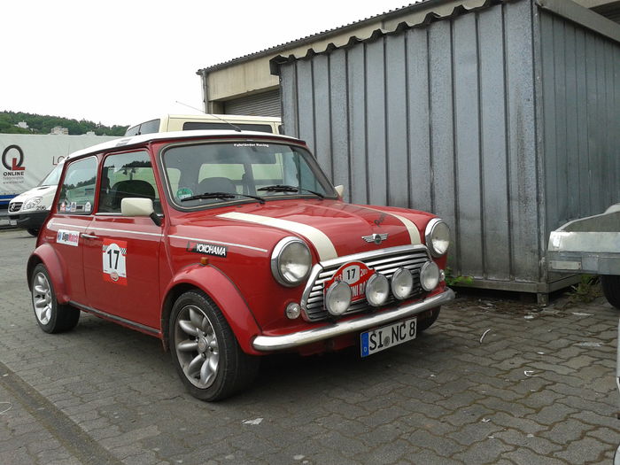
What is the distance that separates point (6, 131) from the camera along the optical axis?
28297mm

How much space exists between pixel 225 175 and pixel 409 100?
9.09 ft

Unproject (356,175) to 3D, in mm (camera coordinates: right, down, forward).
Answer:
(537, -655, 6781)

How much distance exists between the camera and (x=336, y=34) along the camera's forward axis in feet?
50.9

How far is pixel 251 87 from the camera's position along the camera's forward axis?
1894 centimetres

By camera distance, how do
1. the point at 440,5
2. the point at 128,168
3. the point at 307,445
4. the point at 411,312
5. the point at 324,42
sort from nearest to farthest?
the point at 307,445, the point at 411,312, the point at 128,168, the point at 440,5, the point at 324,42

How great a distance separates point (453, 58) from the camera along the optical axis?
5.85 metres

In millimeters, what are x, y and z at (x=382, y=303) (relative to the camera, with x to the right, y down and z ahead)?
(443, 435, 3602)

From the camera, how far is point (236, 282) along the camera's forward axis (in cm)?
336

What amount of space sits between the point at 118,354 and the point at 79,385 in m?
0.70

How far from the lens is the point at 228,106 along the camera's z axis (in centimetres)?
2067

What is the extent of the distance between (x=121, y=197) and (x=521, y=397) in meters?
3.13

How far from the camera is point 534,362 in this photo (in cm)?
403

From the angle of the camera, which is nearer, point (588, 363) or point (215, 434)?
point (215, 434)

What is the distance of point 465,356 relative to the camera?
4230 millimetres

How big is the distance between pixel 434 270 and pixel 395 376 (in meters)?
0.75

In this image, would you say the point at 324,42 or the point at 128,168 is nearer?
the point at 128,168

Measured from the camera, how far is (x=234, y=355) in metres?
3.38

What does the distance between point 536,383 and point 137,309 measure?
2.71 m

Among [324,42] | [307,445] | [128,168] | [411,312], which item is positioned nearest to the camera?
[307,445]

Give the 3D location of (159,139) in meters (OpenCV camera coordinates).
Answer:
(-1.07, -0.66, 4.20)

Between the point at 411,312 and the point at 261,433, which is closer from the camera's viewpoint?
the point at 261,433

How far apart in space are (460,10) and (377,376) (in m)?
3.76
